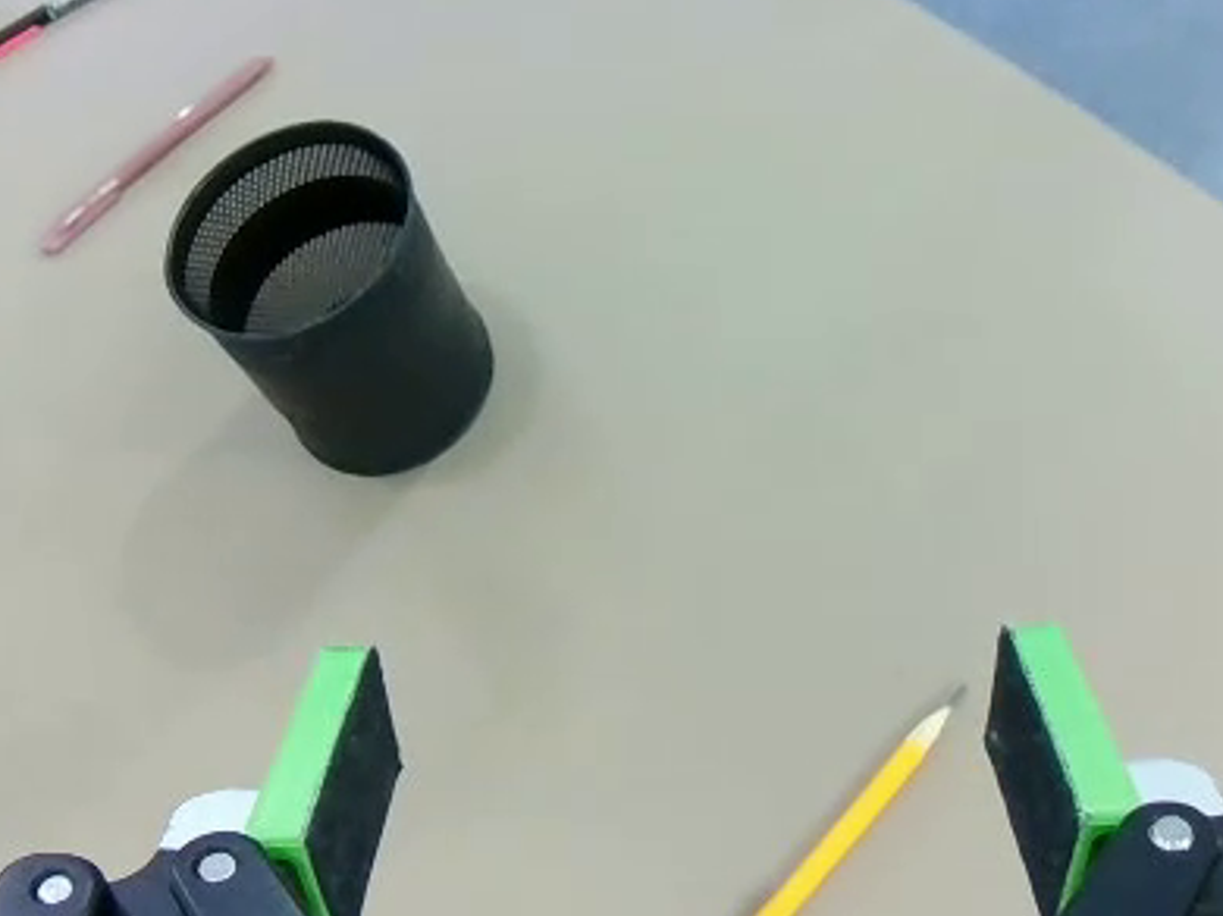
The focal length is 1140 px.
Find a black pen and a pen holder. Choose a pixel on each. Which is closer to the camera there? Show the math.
Black pen: at (26, 29), depth ≈ 56.2 cm
Pen holder: at (305, 265), depth ≈ 39.6 cm
Compare the depths: 39.6 < 56.2
Closer: pen holder
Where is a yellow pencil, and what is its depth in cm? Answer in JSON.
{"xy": [904, 760], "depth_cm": 32.3}
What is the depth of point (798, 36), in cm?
48.3
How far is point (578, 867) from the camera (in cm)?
32.4
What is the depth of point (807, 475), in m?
0.380
